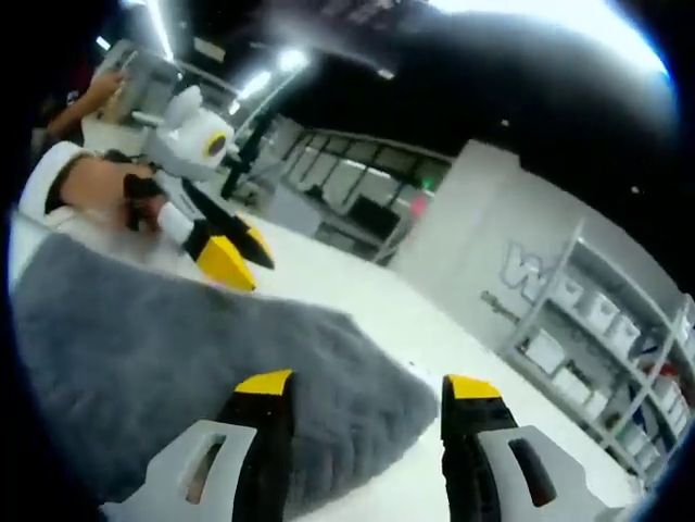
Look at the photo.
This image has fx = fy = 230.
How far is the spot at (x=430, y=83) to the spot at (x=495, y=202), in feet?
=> 5.9 ft
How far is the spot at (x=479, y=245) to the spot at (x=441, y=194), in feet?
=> 2.4 ft
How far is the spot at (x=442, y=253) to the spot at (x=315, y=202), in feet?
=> 4.9 ft
